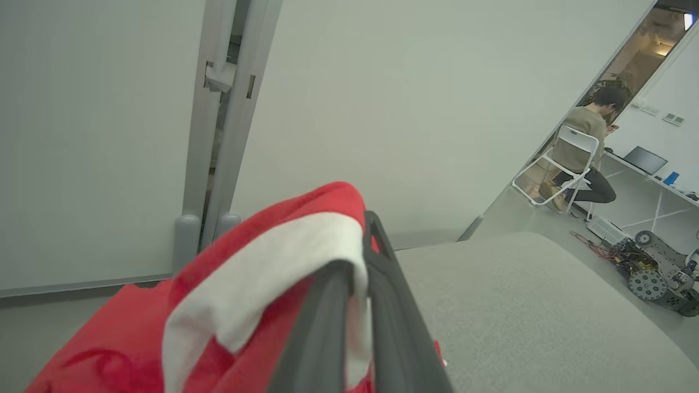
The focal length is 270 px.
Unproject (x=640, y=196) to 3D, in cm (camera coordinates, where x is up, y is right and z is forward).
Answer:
(0.9, 286.0, 250.5)

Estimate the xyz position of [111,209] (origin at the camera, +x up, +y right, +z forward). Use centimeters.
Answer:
(-1.9, -37.4, 40.8)

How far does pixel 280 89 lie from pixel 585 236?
3127mm

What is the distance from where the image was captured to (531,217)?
7.291 ft

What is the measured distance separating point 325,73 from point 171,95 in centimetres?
22.3

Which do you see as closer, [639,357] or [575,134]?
[639,357]

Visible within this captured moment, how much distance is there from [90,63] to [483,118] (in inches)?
29.84

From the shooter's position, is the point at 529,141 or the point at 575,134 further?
the point at 575,134

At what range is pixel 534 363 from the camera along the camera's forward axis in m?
0.327

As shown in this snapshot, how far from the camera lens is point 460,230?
1.092m

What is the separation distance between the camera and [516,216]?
210.4 cm

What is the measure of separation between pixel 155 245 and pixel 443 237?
93.5cm

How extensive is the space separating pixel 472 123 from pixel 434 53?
25.2 centimetres

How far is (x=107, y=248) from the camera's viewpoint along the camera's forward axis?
1.461 ft

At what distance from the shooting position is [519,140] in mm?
851

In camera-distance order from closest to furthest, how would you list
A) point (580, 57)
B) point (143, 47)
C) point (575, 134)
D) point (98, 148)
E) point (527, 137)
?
point (143, 47)
point (98, 148)
point (580, 57)
point (527, 137)
point (575, 134)

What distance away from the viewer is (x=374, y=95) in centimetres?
49.8

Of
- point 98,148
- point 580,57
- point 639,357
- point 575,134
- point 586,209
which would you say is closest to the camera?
point 98,148

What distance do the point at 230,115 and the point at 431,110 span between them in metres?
0.410

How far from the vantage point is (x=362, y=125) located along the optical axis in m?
0.531

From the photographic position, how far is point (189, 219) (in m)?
0.475

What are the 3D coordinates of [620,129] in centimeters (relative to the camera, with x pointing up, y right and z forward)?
(68.9, 273.7, 259.0)

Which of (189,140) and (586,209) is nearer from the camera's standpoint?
(189,140)
